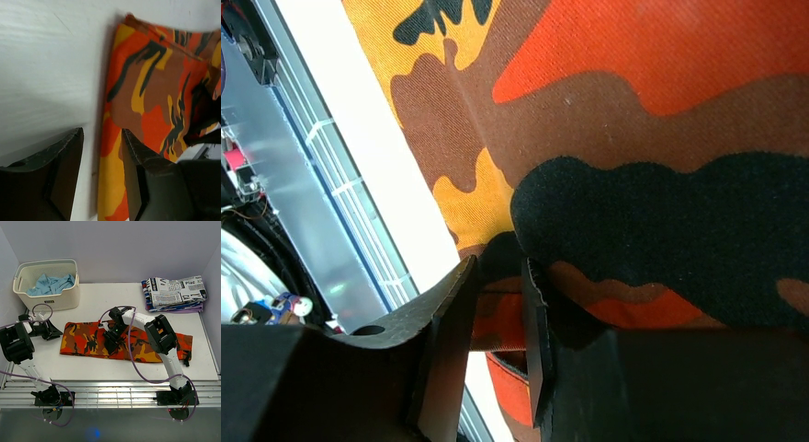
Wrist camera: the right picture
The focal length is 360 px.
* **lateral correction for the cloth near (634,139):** Right.
